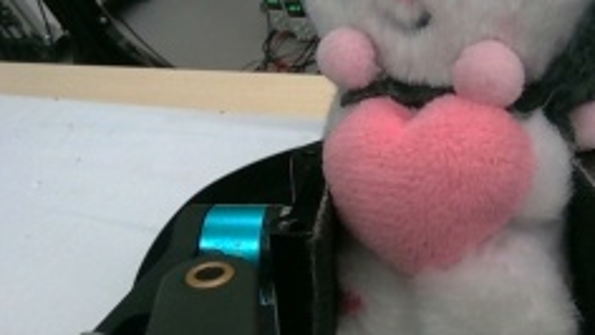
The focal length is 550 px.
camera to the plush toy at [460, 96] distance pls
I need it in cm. From where the picture was taken, the plush toy at [460, 96] is about 7.7 cm away.
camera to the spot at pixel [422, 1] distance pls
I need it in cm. From where the picture was taken, the spot at pixel [422, 1] is about 7.6 cm away.
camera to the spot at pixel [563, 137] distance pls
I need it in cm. From where the picture was taken, the spot at pixel [563, 137] is about 8.1 cm away.
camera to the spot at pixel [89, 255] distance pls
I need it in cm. From where the picture was taken, the spot at pixel [89, 255] is about 37.3 cm away.
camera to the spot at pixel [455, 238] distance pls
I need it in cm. From where the picture was taken, the spot at pixel [455, 238] is about 7.5 cm away.
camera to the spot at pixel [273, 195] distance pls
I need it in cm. From where the picture was taken, the spot at pixel [273, 195] is about 33.8 cm away.
